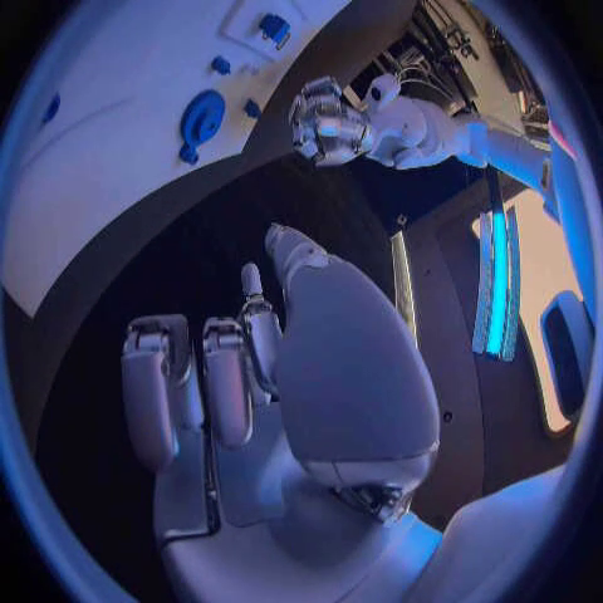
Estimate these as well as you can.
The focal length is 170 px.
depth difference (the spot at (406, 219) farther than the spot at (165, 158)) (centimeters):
204.9
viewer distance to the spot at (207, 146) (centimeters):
19.5
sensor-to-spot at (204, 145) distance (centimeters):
18.6
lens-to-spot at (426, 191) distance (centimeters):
181.4
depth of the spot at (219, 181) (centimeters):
32.9
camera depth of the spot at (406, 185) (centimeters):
192.7
